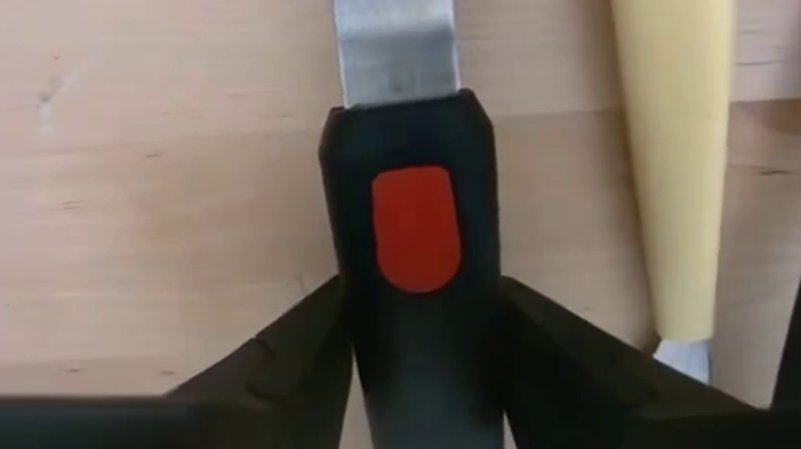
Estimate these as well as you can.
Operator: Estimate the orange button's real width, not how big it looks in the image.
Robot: Approx. 1.2 centimeters
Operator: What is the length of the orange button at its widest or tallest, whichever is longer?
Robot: Approx. 2.0 centimeters
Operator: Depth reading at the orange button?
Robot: Approx. 7.7 centimeters
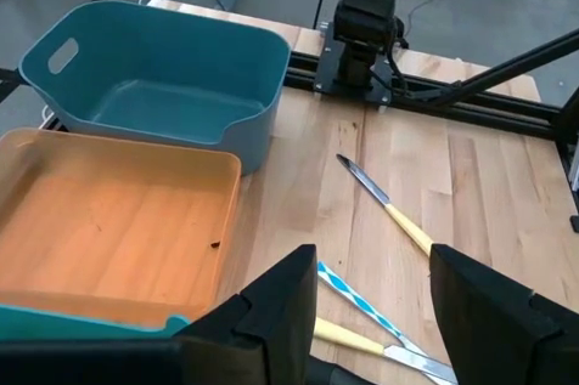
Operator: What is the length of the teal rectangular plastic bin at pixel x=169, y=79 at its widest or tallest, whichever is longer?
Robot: Approx. 28.1 centimeters
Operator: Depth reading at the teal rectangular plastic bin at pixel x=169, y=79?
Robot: Approx. 58.4 centimeters
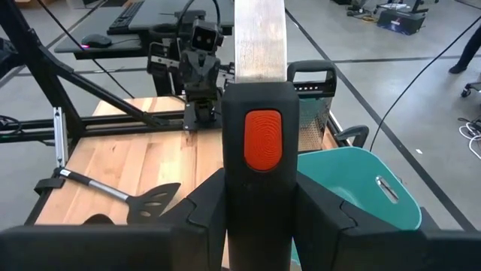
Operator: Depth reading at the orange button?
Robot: Approx. 7.9 centimeters
